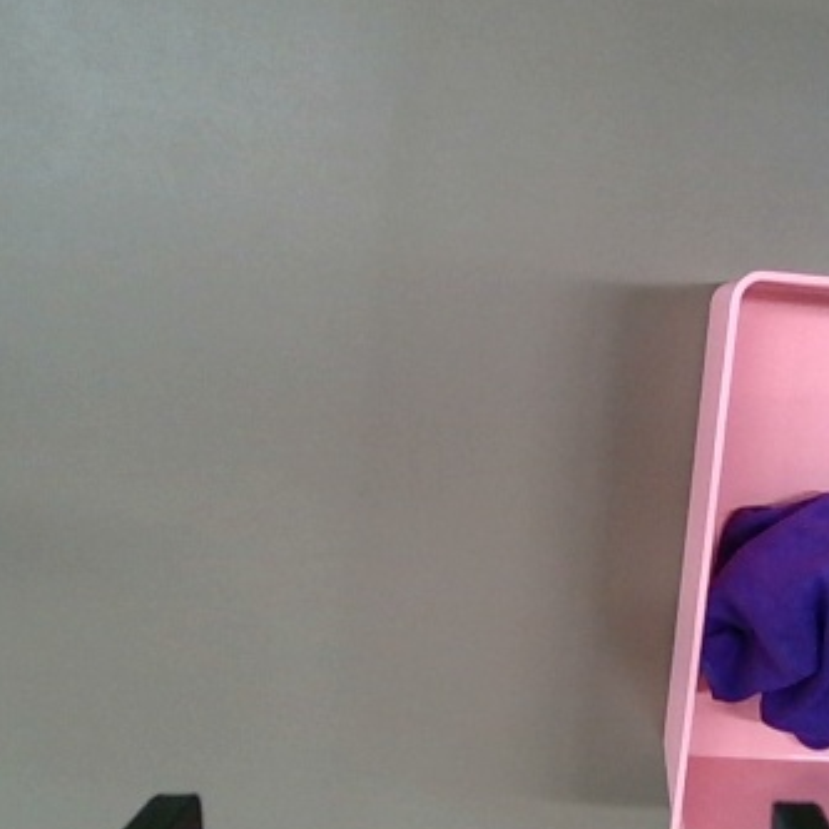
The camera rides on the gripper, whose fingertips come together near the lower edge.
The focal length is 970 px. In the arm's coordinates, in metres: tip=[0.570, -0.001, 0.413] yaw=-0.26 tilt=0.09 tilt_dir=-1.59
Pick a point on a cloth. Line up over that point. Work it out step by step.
Cloth: pixel (822, 603)
Where the gripper would land: (519, 429)
Gap right in the picture ≈ 0.167 m
Gap up in the picture ≈ -0.090 m
Picture right, in the arm's axes = (cos(yaw), sin(yaw)) = (cos(-0.26), sin(-0.26)) = (0.966, -0.257)
Picture up, in the arm's axes = (-sin(yaw), cos(yaw)) = (0.257, 0.966)
Move = gap right * picture right + gap up * picture up = 0.167 * (0.966, -0.257) + (-0.090) * (0.257, 0.966) = (0.138, -0.130) m
Goal = tip + move = (0.570, -0.001) + (0.138, -0.130) = (0.708, -0.131) m
Distance to move = sqrt(0.138^2 + (-0.130)^2) = 0.190 m
Lined up already (within 0.02 m)? 0.190 >= 0.02, so no
